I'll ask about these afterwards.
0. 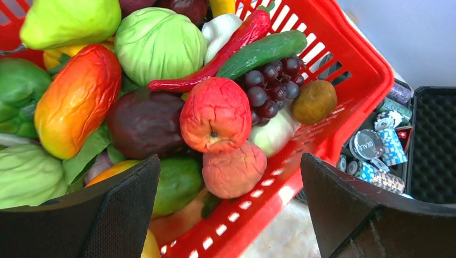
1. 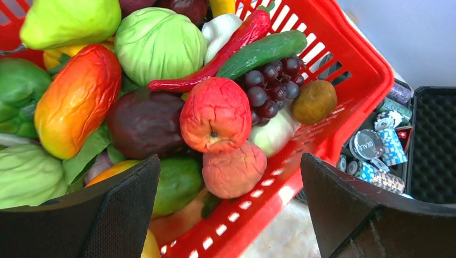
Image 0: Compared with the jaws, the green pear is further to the left in the image.
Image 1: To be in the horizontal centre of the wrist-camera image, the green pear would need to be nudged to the right.
